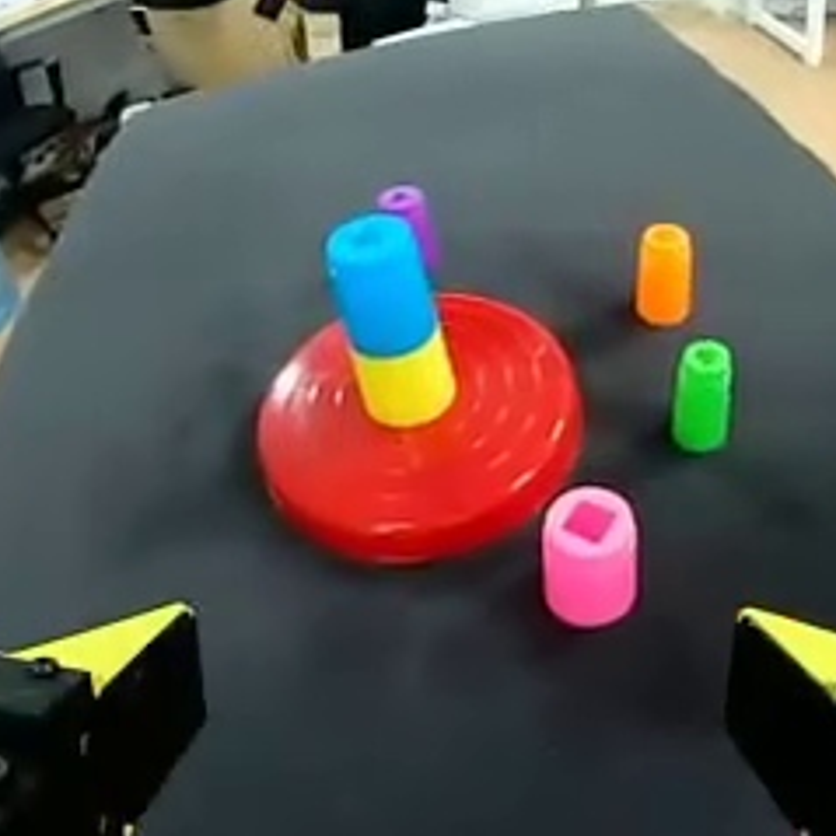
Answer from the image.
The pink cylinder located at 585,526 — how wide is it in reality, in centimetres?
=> 3.5 centimetres
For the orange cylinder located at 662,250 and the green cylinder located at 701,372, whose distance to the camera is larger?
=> the orange cylinder
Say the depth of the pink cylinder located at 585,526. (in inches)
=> 11.3 inches
